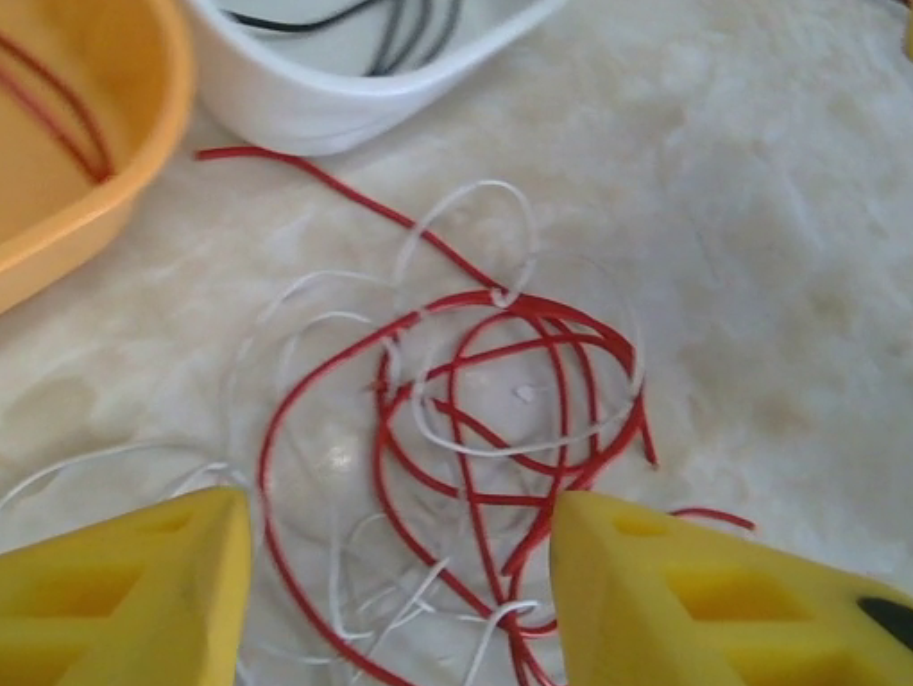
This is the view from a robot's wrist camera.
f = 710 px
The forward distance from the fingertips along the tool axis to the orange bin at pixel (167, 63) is 114 mm.
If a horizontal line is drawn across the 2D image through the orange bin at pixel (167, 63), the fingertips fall below it.
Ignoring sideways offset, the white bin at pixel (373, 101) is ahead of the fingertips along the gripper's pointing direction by 133 mm.
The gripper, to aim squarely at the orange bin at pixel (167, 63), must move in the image up.
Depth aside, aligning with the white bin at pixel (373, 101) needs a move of 8 mm to the left and 26 mm up.
